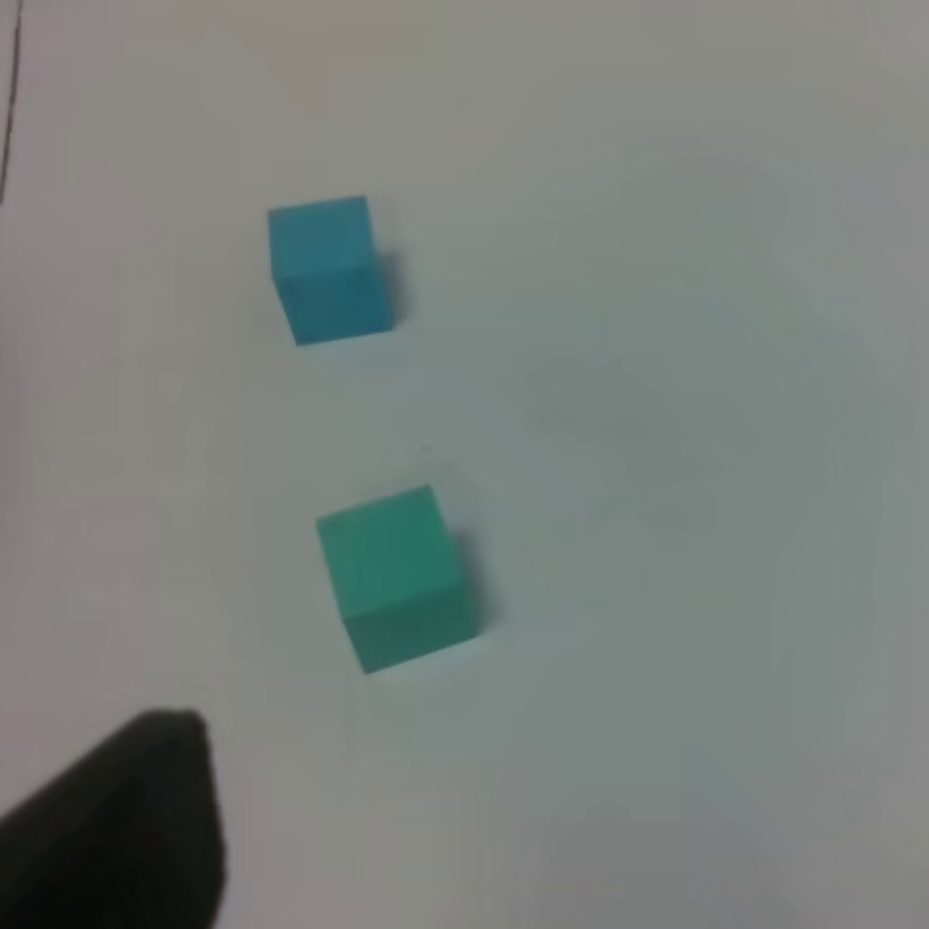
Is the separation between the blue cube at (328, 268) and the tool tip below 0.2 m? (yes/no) No.
